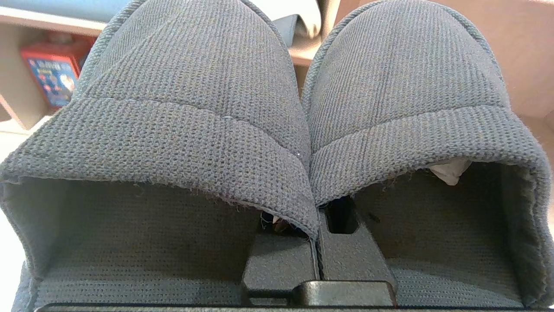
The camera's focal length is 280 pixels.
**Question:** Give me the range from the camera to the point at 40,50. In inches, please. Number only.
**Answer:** 29

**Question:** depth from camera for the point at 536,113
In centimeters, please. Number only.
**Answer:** 128

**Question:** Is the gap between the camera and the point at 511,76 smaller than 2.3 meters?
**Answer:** Yes.

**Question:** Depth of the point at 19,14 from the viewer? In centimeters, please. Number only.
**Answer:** 56

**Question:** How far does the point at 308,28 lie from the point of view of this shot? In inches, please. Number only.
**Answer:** 24

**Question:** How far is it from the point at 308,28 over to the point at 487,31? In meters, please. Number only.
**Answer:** 0.85

